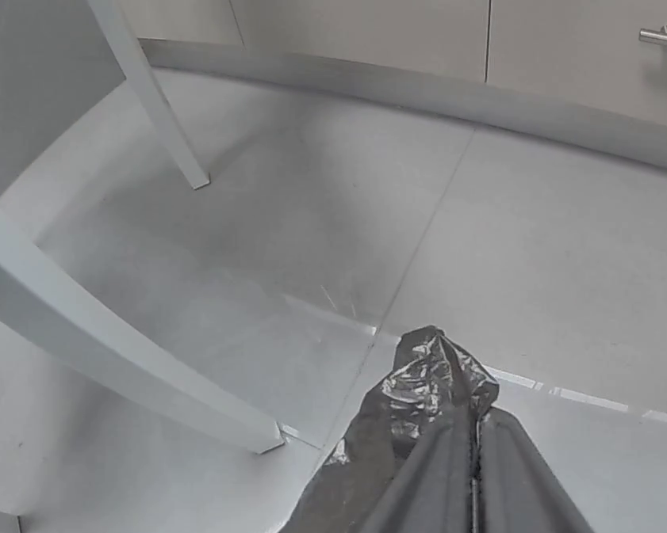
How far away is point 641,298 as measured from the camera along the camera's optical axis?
0.35m

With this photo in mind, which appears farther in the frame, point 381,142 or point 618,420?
point 381,142

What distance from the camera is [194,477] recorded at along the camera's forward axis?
15.20 inches

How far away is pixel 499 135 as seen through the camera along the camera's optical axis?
0.53m

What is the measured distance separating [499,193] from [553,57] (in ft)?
0.59

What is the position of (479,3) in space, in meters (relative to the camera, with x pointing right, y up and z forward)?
(0.136, 0.267, 0.344)

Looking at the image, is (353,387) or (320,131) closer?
(353,387)

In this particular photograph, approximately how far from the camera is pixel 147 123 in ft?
2.41

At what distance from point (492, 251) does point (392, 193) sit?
15.1 cm

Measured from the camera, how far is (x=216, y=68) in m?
0.77

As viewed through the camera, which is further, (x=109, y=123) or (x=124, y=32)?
(x=109, y=123)

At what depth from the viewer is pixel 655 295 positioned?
0.35 m

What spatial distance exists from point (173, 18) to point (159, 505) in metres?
0.68

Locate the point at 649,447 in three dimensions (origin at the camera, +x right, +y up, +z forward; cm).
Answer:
(26.1, -17.5, 28.1)

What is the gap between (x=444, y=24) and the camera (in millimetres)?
387

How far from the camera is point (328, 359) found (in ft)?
1.36

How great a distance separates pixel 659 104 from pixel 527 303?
259 mm

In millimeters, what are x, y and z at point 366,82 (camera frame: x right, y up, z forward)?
(40, 282, 600)

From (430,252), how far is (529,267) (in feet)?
0.37

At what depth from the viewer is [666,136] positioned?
0.38 meters

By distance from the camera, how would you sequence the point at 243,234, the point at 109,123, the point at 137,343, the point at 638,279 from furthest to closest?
the point at 109,123, the point at 243,234, the point at 638,279, the point at 137,343

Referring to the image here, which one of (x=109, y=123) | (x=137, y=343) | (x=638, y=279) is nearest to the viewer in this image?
(x=137, y=343)

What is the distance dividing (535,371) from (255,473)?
0.901ft
